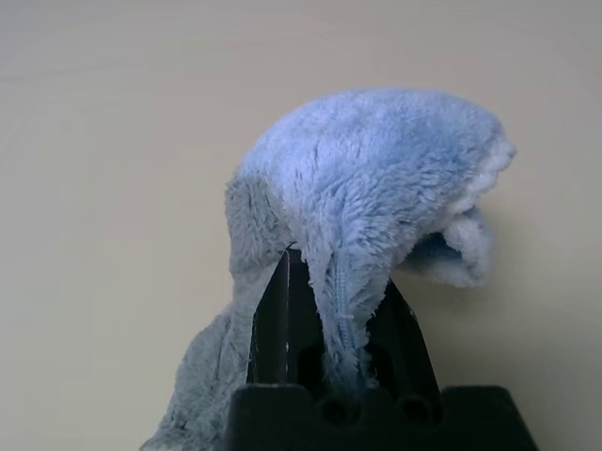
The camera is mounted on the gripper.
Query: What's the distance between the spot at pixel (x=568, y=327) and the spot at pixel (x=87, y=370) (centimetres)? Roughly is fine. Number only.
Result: 22
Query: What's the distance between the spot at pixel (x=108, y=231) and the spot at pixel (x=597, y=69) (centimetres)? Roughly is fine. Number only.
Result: 33
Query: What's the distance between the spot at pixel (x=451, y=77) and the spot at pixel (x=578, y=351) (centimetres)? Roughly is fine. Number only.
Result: 19
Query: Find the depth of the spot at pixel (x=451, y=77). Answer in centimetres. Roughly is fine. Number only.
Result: 26
